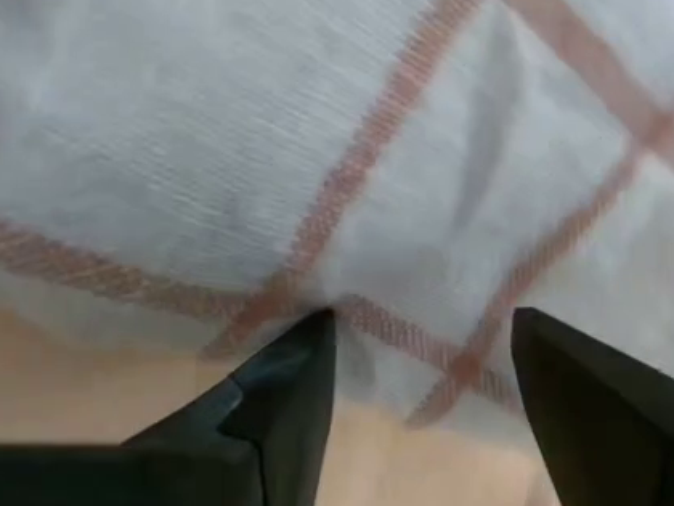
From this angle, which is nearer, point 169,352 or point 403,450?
point 169,352

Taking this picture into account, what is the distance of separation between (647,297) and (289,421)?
0.434 feet

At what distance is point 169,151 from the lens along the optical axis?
90 mm

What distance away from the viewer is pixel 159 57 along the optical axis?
85mm

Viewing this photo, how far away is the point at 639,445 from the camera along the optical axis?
0.205 feet

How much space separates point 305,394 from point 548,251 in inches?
3.23

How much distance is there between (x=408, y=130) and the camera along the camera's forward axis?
0.11 meters

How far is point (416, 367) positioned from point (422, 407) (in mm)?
16

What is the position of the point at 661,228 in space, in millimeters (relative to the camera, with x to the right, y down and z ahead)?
(98, -7, 150)

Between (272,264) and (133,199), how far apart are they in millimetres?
28

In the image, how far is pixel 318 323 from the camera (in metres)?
0.10

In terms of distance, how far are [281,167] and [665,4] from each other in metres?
0.11

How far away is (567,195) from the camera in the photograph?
131 millimetres

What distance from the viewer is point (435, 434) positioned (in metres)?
0.15

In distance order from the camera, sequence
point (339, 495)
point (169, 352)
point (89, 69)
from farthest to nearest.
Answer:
point (339, 495) → point (169, 352) → point (89, 69)

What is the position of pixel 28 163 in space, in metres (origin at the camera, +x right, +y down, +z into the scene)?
(-0.047, -0.014, 0.081)

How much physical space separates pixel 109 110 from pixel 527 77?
0.09m

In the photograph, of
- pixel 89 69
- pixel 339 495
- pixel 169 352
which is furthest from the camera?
pixel 339 495

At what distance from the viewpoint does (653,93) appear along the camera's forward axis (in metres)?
0.14

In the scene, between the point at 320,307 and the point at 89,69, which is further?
the point at 320,307

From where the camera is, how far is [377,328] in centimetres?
12.0

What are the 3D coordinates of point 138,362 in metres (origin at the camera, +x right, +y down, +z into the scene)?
(-0.040, 0.022, 0.109)

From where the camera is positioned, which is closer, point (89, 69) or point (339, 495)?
point (89, 69)
